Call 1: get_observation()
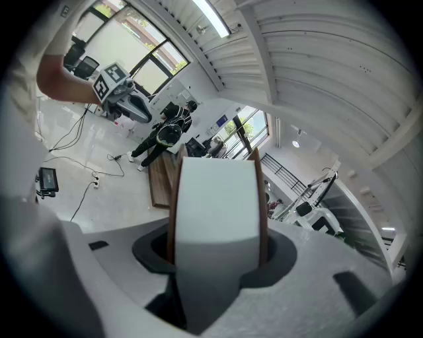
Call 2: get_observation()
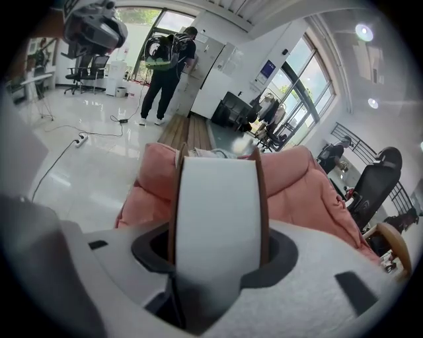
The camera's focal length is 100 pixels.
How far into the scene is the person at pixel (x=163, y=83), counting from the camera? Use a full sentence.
The person at pixel (x=163, y=83) sits 1.06 metres from the camera.

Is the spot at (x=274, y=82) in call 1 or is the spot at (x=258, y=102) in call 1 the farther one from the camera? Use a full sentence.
Of the pair the spot at (x=274, y=82) in call 1 and the spot at (x=258, y=102) in call 1, the one farther out is the spot at (x=258, y=102) in call 1.

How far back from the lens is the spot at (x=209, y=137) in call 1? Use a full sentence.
The distance from the camera to the spot at (x=209, y=137) in call 1 is 3.82 metres.

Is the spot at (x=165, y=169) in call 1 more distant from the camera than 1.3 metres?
Yes

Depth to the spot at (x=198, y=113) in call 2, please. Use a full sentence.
The spot at (x=198, y=113) in call 2 is at a depth of 2.10 metres.

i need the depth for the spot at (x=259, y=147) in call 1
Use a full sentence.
The scene depth at the spot at (x=259, y=147) in call 1 is 5.85 metres.

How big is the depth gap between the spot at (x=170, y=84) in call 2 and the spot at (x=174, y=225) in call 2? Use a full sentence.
The extra depth of the spot at (x=170, y=84) in call 2 over the spot at (x=174, y=225) in call 2 is 1.05 metres.

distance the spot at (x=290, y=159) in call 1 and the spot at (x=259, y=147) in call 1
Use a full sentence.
The spot at (x=290, y=159) in call 1 and the spot at (x=259, y=147) in call 1 sit about 2.11 metres from each other.

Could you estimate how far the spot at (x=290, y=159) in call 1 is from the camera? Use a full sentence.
The depth of the spot at (x=290, y=159) in call 1 is 5.30 metres.

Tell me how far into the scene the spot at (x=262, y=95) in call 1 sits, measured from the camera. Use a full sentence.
Looking through the camera, the spot at (x=262, y=95) in call 1 is about 1.69 metres away.

